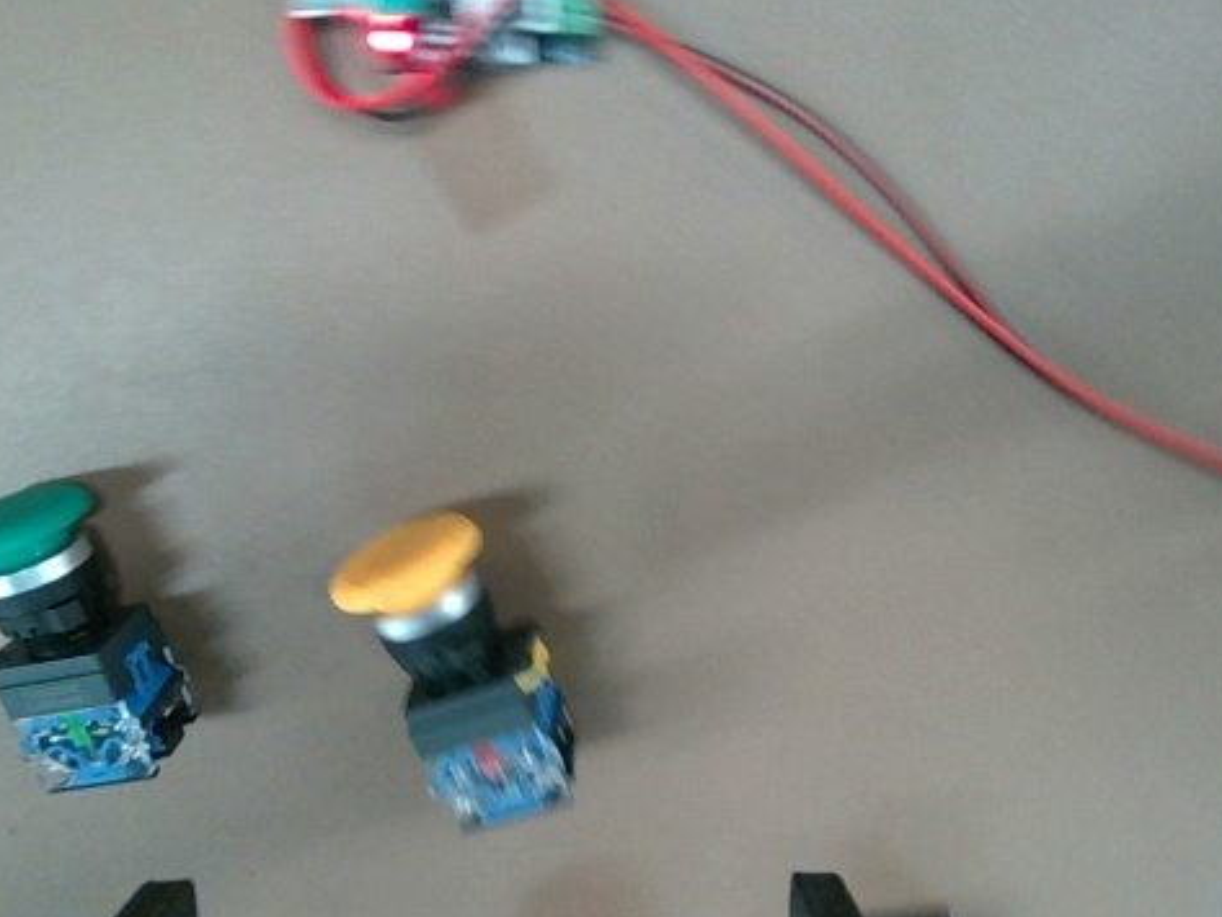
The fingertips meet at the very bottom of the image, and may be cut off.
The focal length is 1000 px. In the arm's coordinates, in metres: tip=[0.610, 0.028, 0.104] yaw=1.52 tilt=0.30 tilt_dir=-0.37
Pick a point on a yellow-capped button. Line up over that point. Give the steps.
Yellow-capped button: pixel (414, 561)
Going straight down, the gripper lands at: (564, 598)
Offset right in the picture: about -0.034 m
Offset up in the picture: about 0.020 m
Picture right, in the arm's axes = (cos(yaw), sin(yaw)) = (cos(1.52), sin(1.52)) = (0.051, 0.999)
Picture up, in the arm's axes = (-sin(yaw), cos(yaw)) = (-0.999, 0.051)
Move = offset right * picture right + offset up * picture up = -0.034 * (0.051, 0.999) + 0.020 * (-0.999, 0.051) = (-0.022, -0.033) m
New position = tip + move = (0.610, 0.028) + (-0.022, -0.033) = (0.588, -0.005) m
Length of the move = sqrt((-0.022)^2 + (-0.033)^2) = 0.040 m
Lined up before the move (within 0.02 m)? 0.040 >= 0.02, so no
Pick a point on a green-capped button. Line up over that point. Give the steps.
Green-capped button: pixel (24, 528)
Going straight down, the gripper lands at: (564, 598)
Offset right in the picture: about -0.132 m
Offset up in the picture: about 0.027 m
Picture right, in the arm's axes = (cos(yaw), sin(yaw)) = (cos(1.52), sin(1.52)) = (0.051, 0.999)
Picture up, in the arm's axes = (-sin(yaw), cos(yaw)) = (-0.999, 0.051)
Move = offset right * picture right + offset up * picture up = -0.132 * (0.051, 0.999) + 0.027 * (-0.999, 0.051) = (-0.034, -0.130) m
New position = tip + move = (0.610, 0.028) + (-0.034, -0.130) = (0.576, -0.102) m
Length of the move = sqrt((-0.034)^2 + (-0.130)^2) = 0.134 m
Lined up before the move (within 0.02 m)? 0.134 >= 0.02, so no
